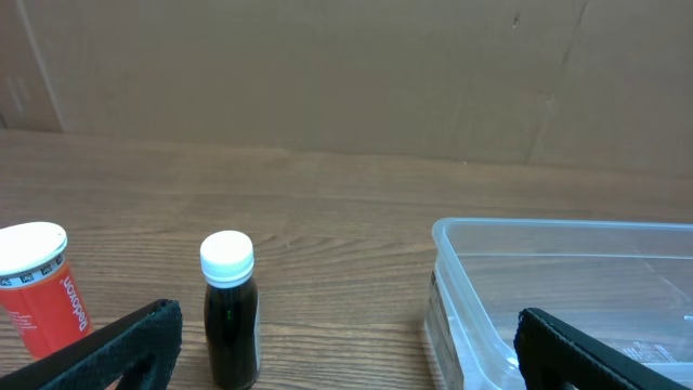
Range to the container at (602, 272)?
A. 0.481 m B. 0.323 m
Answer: B
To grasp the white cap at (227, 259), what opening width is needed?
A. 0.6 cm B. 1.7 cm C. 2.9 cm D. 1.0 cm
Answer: C
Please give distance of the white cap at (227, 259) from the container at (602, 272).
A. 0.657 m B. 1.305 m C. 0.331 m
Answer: C
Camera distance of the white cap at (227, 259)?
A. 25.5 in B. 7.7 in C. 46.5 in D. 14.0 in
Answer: B
